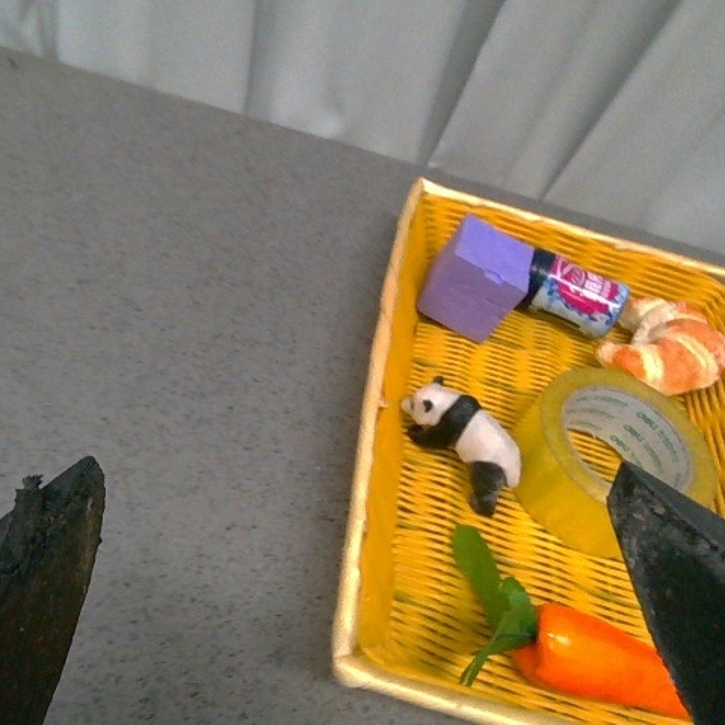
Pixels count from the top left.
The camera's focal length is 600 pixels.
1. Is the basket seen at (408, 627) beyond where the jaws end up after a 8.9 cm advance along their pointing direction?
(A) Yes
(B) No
(A) Yes
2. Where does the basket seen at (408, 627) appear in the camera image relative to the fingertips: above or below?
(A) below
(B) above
(A) below
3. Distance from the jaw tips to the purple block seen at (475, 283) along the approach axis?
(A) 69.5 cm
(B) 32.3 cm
(B) 32.3 cm
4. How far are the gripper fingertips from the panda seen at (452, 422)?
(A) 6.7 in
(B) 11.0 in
(B) 11.0 in
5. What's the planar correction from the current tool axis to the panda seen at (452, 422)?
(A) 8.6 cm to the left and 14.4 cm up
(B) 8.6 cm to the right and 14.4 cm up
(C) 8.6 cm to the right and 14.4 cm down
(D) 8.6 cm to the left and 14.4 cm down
(C) 8.6 cm to the right and 14.4 cm down
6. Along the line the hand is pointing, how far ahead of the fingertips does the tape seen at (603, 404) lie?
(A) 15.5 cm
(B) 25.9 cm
(B) 25.9 cm
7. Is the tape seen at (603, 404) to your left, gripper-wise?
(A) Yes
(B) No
(B) No
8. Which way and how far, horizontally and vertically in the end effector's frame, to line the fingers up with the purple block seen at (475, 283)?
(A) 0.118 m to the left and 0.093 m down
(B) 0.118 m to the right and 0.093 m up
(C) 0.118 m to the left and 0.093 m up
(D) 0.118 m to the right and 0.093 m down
(D) 0.118 m to the right and 0.093 m down
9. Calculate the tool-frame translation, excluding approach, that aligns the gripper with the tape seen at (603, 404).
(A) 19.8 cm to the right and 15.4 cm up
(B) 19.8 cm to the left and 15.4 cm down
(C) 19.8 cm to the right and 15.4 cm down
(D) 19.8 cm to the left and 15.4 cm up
(C) 19.8 cm to the right and 15.4 cm down
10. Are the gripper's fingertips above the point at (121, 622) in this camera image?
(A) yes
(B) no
(A) yes
